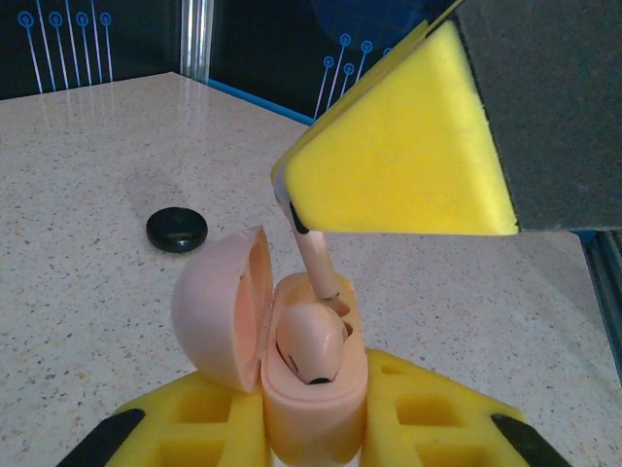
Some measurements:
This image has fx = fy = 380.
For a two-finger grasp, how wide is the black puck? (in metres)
0.048 m.
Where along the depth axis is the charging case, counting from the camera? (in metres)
0.063 m.
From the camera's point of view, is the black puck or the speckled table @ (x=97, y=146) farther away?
The speckled table.
